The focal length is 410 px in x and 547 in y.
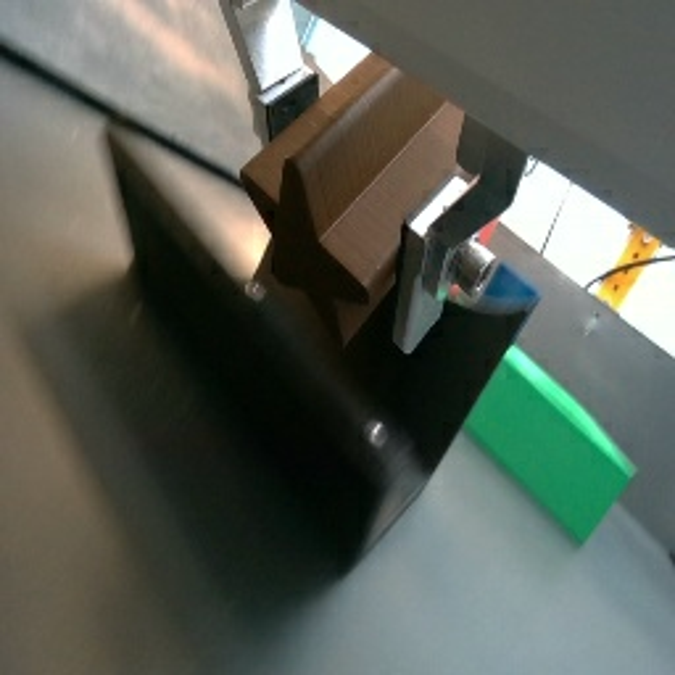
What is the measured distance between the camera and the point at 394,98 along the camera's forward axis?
0.363ft

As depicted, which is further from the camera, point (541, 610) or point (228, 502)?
point (541, 610)

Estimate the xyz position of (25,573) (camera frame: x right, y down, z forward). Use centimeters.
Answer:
(-5.0, 2.9, 6.7)

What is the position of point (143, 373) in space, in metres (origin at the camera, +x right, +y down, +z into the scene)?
(-0.055, 0.008, 0.122)

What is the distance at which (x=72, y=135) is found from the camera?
0.226m

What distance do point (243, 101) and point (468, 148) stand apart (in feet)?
1.305

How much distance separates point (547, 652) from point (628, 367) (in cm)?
46.0

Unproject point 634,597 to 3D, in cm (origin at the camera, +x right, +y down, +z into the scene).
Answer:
(19.6, 12.6, 26.3)

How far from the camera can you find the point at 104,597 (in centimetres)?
7.2

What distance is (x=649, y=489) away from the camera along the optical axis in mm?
474

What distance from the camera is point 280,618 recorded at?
9.1cm

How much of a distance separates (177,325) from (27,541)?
7.8cm

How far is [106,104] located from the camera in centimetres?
29.0

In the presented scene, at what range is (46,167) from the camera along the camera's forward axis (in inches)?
6.96

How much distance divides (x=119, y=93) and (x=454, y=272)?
295 mm

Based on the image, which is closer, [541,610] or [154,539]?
[154,539]

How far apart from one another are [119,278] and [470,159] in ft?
0.407

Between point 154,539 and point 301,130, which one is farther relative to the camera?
point 301,130

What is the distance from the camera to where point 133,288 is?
15.1 cm

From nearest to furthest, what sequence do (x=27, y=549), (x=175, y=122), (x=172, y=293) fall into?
(x=27, y=549), (x=172, y=293), (x=175, y=122)

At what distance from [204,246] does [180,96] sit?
294mm

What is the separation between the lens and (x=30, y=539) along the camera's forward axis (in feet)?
0.232

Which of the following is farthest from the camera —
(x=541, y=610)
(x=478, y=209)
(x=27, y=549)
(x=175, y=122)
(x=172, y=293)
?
(x=175, y=122)
